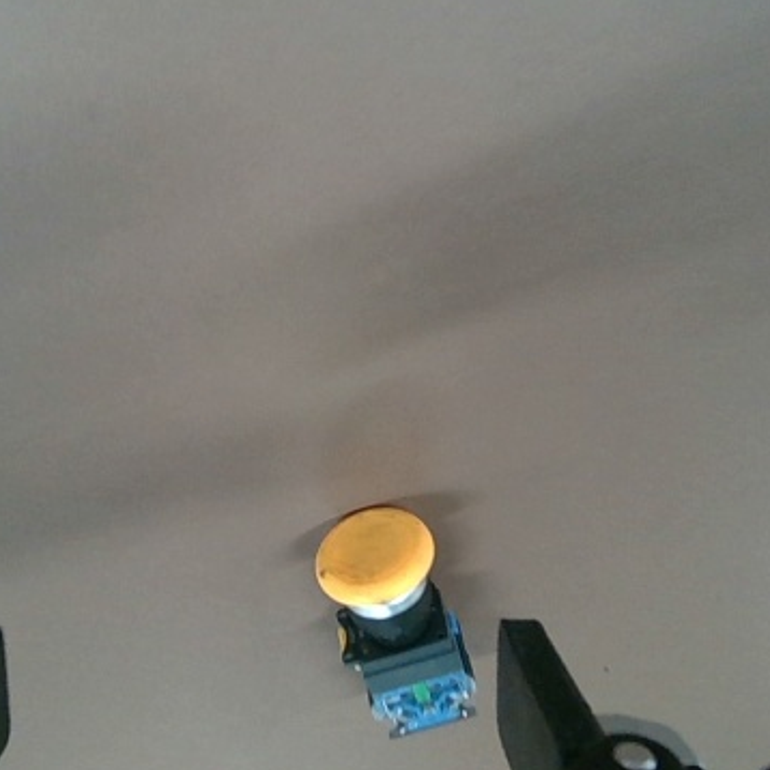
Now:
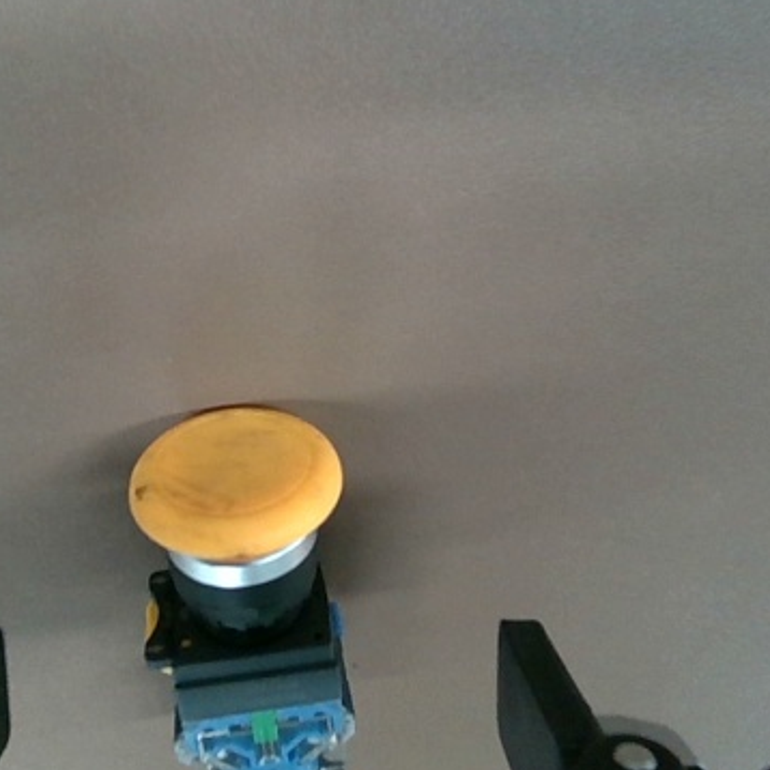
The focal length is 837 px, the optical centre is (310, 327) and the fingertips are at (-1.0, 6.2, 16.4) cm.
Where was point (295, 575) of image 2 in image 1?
[418, 605]
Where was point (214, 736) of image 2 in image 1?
[392, 701]
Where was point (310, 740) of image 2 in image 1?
[451, 697]
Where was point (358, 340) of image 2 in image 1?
[430, 460]
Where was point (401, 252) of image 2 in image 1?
[442, 407]
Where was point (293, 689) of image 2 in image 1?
[432, 668]
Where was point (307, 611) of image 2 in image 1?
[431, 622]
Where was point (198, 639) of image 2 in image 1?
[371, 647]
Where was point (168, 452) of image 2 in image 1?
[333, 546]
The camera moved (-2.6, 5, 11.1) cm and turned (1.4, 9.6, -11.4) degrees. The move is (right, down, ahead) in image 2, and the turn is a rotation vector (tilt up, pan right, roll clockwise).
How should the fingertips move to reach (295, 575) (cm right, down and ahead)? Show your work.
Same point in image 1: (418, 605)
Lens distortion: small
Corrected for the turn = (418, 605) rotated by (-1.4, -9.6, 11.4) degrees = (219, 629)
Shift in x = 219 - 295 = -76 px
Pixels from centre = 219 - 310 = -91 px
Depth = (focal length * move right - pixels from centre * move ahead) / shift = (837 * (-2.6) - (-91) * 11.1) / (-76) = (-2176.2 - (-1010.1)) / (-76) = -1166.1 / (-76) = 15.3 cm
Right of the camera = (x - centre x) * depth / focal length = (295 - 310) * 15.3 / 837 = -0.3 cm
Down from the camera = (y - centre y) * depth / focal length = (575 - 327) * 15.3 / 837 = 4.5 cm
From the fingertips = (right, down, depth) - fingertips = (-0.3, 4.5, 15.3) - (-1.0, 6.2, 16.4) = (0.7, -1.7, -1.1) cm
Would the fingertips close on that exact spot? maybe
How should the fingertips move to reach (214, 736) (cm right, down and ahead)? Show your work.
Same point in image 1: (392, 701)
Lens distortion: small
Corrected for the turn = (392, 701) rotated by (-1.4, -9.6, 11.4) degrees = (174, 723)
Shift in x = 174 - 214 = -40 px
Pixels from centre = 174 - 310 = -136 px
Depth = (focal length * move right - pixels from centre * move ahead) / shift = (837 * (-2.6) - (-136) * 11.1) / (-40) = (-2176.2 - (-1509.6)) / (-40) = -666.6 / (-40) = 16.7 cm
Right of the camera = (x - centre x) * depth / focal length = (214 - 310) * 16.7 / 837 = -1.9 cm
Down from the camera = (y - centre y) * depth / focal length = (736 - 327) * 16.7 / 837 = 8.2 cm
From the fingertips = (right, down, depth) - fingertips = (-1.9, 8.2, 16.7) - (-1.0, 6.2, 16.4) = (-0.9, 2.0, 0.3) cm
Would the fingertips close on that exact spot? no
